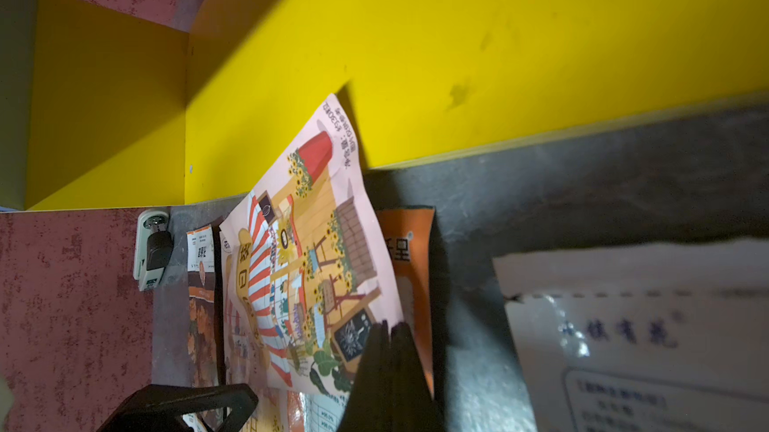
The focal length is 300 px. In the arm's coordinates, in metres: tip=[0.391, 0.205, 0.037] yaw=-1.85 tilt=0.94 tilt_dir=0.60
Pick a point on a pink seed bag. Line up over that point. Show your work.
Pink seed bag: pixel (299, 279)
Going straight down, the gripper lands at: (425, 324)
Offset right in the image ≈ -0.074 m
Offset up in the image ≈ 0.003 m
Image right, in the arm's axes = (cos(yaw), sin(yaw)) = (cos(-1.85), sin(-1.85)) = (-0.276, -0.961)
Image up, in the arm's axes = (-sin(yaw), cos(yaw)) = (0.961, -0.276)
Move = offset right × image right + offset up × image up = -0.074 × (-0.276, -0.961) + 0.003 × (0.961, -0.276) = (0.023, 0.070) m
New position = tip + move = (0.391, 0.205) + (0.023, 0.070) = (0.414, 0.275) m
Length of the move = √(0.023² + 0.070²) = 0.074 m
Already lined up (within 0.02 m)? 0.074 ≥ 0.02, so no
